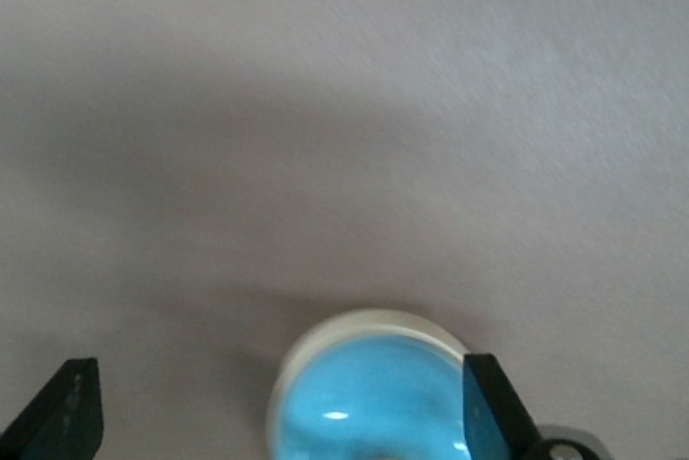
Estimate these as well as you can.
left/right shift for the bell at (369, 427) (mm; count right as positive) ... 22
distance camera to the bell at (369, 427) (mm) ... 149
